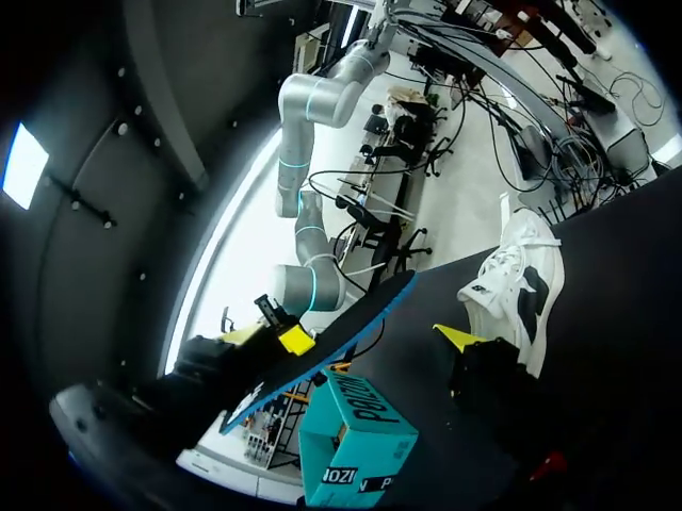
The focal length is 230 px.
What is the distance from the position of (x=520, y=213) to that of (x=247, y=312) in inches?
129.04

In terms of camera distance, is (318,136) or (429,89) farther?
(429,89)

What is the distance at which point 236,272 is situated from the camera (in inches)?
117.99

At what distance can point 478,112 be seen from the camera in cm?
198.3

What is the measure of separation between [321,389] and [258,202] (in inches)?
122.88

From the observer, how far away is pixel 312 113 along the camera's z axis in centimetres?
45.0

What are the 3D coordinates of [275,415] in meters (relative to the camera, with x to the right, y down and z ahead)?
(-0.919, 2.163, 2.249)

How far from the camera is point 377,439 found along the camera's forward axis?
11.91 inches

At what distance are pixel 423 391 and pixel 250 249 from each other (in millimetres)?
3141

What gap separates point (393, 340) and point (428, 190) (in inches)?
107.34

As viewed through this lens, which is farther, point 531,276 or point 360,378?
point 360,378

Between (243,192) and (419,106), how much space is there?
3.088 meters

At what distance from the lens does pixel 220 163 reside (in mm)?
3048

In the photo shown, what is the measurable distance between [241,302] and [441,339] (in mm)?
3075

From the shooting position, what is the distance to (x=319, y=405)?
0.645 m

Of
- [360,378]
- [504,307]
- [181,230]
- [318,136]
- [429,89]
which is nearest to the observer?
[504,307]

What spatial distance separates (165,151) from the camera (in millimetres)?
1860

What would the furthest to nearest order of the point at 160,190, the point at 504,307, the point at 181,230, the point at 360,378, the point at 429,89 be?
the point at 429,89, the point at 181,230, the point at 160,190, the point at 360,378, the point at 504,307

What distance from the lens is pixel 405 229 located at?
3271mm

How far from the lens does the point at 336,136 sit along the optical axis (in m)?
3.747

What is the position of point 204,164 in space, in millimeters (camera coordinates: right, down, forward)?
(-2322, -1415, 2957)

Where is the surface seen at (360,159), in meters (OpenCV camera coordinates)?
(0.266, -1.620, 3.745)

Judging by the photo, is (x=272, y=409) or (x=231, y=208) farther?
(x=231, y=208)
